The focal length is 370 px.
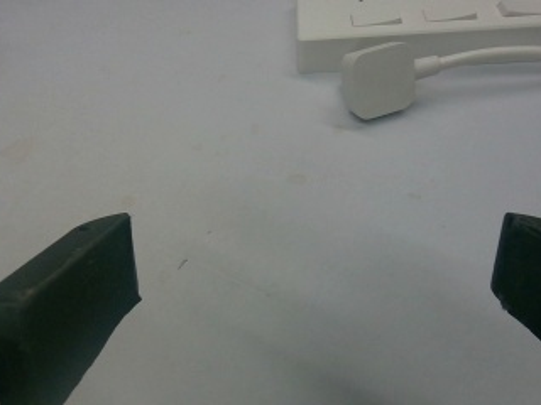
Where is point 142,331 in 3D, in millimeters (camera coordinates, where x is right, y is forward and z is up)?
(-52, 151, -53)

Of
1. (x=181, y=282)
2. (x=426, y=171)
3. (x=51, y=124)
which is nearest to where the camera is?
(x=181, y=282)

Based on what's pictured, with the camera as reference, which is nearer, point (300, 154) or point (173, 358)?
point (173, 358)

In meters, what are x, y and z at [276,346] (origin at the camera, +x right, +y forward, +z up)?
(0.002, 0.142, -0.056)

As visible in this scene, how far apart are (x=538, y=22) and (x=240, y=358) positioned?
0.796 ft

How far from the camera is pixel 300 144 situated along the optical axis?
0.667ft

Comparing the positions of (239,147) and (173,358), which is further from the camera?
(239,147)

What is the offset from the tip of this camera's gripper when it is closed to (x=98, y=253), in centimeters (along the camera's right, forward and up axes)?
(-4.7, -3.6, -0.4)

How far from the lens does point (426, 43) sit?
0.714ft

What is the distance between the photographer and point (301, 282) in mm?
157

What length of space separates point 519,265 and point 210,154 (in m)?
0.158

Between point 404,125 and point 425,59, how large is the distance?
0.037 m

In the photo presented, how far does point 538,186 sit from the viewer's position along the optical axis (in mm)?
173

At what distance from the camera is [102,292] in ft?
0.254

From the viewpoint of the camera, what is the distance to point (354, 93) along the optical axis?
0.638 feet

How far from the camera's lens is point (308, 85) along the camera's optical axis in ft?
0.760

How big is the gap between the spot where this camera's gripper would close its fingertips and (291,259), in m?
0.055

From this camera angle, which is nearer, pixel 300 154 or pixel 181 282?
pixel 181 282

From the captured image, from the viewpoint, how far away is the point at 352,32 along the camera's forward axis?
0.219 metres

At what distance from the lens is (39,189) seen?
0.664ft

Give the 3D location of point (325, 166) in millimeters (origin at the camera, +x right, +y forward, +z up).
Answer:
(29, 192, 19)

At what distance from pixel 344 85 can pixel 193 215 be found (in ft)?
0.353

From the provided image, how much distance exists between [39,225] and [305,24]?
0.627 feet

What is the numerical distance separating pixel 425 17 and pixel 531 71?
0.240ft

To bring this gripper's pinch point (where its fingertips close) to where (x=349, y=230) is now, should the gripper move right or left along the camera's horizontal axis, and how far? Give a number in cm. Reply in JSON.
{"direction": "right", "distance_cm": 2.5}

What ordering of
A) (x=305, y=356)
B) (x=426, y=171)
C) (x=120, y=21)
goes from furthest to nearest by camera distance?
(x=120, y=21) > (x=426, y=171) > (x=305, y=356)

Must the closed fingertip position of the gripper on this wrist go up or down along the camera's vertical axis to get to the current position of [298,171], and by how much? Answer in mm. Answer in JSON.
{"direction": "up", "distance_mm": 23}
